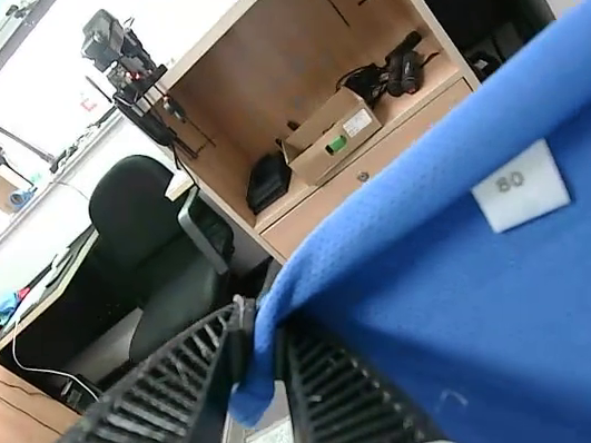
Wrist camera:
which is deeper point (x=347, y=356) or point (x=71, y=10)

point (x=71, y=10)

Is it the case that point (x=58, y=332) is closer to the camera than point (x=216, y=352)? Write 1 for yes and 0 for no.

0

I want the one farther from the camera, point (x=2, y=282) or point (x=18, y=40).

point (x=2, y=282)

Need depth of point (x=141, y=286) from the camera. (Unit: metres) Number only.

2.02

